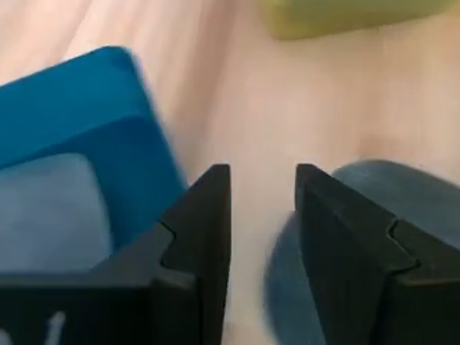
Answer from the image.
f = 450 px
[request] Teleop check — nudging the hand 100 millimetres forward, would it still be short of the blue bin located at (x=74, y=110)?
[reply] yes
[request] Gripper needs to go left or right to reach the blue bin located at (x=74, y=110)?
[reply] left
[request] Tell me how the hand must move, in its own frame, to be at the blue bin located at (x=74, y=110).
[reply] left: 119 millimetres; down: 55 millimetres; forward: 208 millimetres
